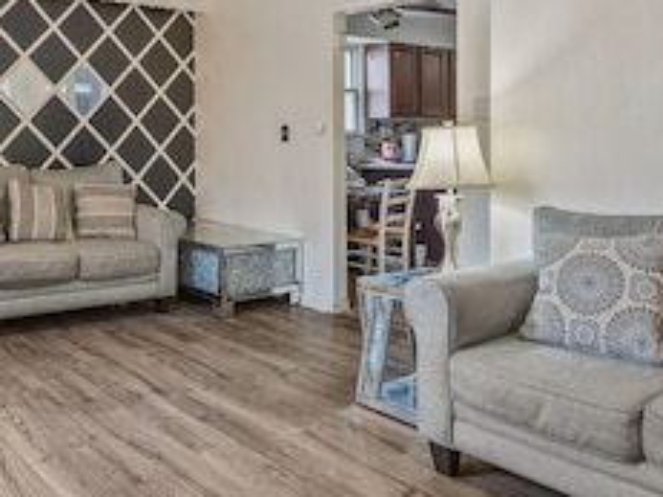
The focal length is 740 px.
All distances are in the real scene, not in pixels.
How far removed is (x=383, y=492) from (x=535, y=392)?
22.8 inches

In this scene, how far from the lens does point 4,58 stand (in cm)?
471

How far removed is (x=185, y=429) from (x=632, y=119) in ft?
6.96

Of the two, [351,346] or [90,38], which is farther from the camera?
[90,38]

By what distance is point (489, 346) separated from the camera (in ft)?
9.00

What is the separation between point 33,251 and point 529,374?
2.84 metres

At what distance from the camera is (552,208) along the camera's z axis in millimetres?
3191

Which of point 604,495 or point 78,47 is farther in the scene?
point 78,47

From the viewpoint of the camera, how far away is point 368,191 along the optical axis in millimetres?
5977

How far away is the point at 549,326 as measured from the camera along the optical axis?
2.73m

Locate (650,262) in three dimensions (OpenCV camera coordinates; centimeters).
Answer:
(96, 2, 262)

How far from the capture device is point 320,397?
3.38 metres

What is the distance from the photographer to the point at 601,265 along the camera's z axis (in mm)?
2683

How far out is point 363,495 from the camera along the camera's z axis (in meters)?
2.55

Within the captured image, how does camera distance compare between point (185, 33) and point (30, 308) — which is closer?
point (30, 308)

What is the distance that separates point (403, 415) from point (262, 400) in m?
0.58

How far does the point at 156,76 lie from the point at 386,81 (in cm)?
204

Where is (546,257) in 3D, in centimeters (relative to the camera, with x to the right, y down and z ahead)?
(71, 0, 283)

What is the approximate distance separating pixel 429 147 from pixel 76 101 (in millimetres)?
2961

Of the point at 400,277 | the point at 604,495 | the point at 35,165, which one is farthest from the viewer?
the point at 35,165

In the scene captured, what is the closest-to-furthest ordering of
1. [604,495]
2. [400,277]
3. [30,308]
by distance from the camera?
[604,495]
[400,277]
[30,308]

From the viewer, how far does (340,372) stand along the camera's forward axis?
3757 mm

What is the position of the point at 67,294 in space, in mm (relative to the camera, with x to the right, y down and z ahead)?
(-1571, 266, 4219)
